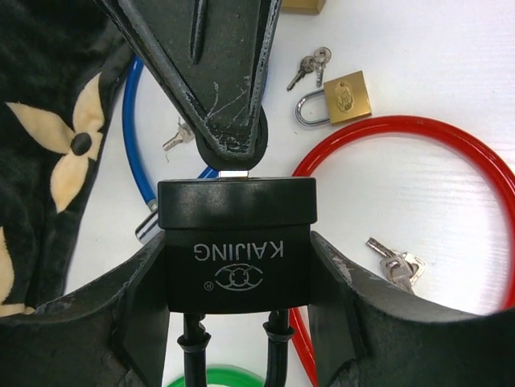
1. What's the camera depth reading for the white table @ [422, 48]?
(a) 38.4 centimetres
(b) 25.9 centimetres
(b)
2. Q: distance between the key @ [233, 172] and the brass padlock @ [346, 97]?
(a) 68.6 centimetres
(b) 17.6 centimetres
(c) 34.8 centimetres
(b)
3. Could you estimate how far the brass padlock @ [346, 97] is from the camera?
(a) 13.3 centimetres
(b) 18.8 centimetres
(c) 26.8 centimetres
(c)
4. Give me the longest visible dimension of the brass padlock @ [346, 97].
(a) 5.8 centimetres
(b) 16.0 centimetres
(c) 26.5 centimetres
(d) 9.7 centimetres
(a)
